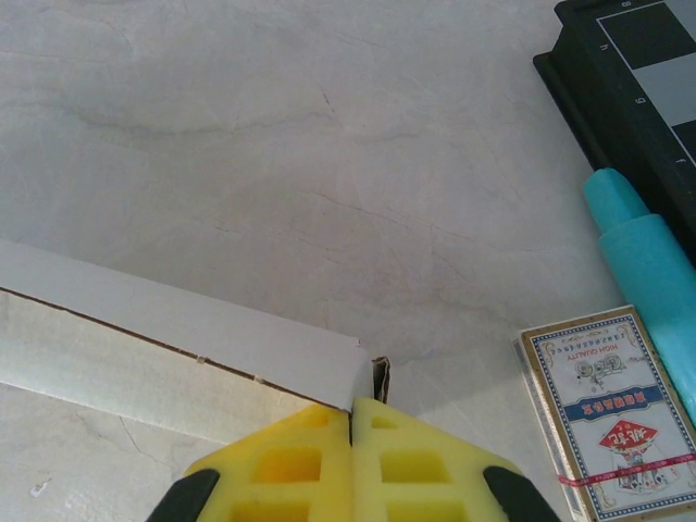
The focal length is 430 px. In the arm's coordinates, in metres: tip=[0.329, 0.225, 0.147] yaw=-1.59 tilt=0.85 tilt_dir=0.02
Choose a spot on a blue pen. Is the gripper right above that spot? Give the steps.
Blue pen: at (642, 272)
Going straight down, the gripper lands at: (362, 431)
Error right in the image ≈ 0.140 m
Error up in the image ≈ 0.071 m
Image right, in the arm's axes = (cos(yaw), sin(yaw)) = (cos(-1.59), sin(-1.59)) = (-0.019, -1.000)
Image up, in the arm's axes = (-sin(yaw), cos(yaw)) = (1.000, -0.019)
Move = error right × image right + error up × image up = 0.140 × (-0.019, -1.000) + 0.071 × (1.000, -0.019) = (0.068, -0.141) m
Target = tip + move = (0.329, 0.225) + (0.068, -0.141) = (0.397, 0.084) m
Distance to move = √(0.068² + (-0.141)²) = 0.157 m
Lined up (within 0.02 m)? 0.157 ≥ 0.02, so no
